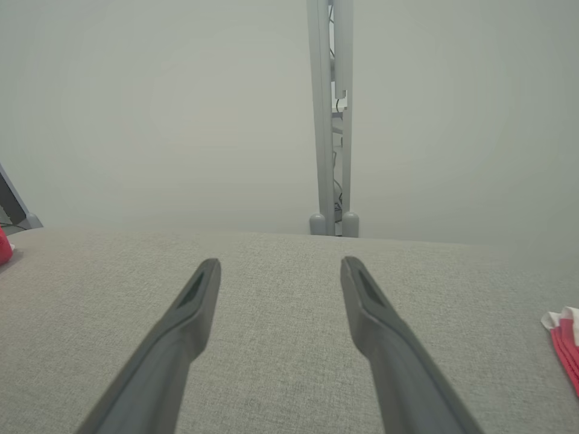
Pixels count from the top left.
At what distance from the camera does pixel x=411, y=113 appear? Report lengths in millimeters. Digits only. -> 558
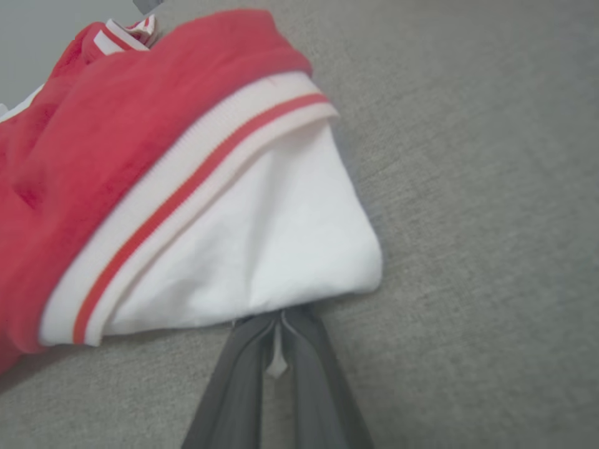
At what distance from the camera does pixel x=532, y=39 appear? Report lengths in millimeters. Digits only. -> 88
